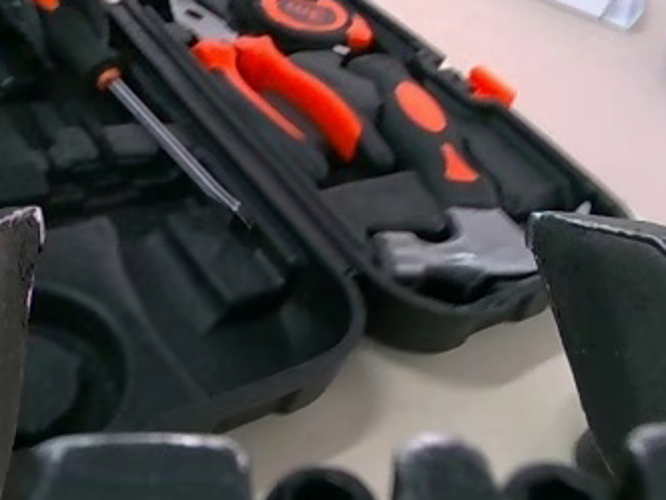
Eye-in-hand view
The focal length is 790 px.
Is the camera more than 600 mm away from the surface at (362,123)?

No

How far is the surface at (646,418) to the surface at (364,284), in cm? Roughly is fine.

About 18 cm apart.

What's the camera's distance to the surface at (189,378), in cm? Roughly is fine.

It's about 21 cm away.

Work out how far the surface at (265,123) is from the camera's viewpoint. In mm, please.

Around 301 mm.

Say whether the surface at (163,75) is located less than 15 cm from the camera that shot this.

No

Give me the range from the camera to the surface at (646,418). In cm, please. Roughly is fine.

8 cm.

